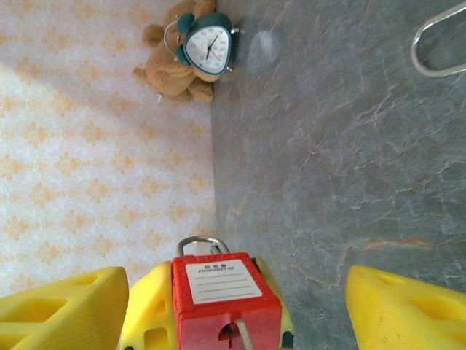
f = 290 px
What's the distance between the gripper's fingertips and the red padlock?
2.2 cm.
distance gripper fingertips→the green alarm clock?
44.1 cm.
